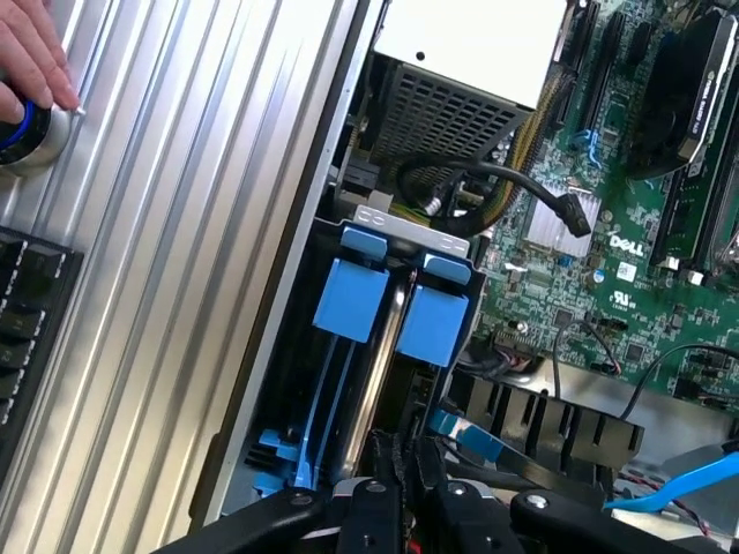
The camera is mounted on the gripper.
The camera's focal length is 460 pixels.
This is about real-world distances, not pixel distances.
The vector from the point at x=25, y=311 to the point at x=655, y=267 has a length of 42cm.
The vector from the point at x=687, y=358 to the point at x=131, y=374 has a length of 39cm.
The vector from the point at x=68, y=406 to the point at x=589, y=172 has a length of 39cm.
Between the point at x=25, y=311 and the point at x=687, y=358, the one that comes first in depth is the point at x=25, y=311.
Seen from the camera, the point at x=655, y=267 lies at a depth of 32cm.
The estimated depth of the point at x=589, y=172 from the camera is 32cm.
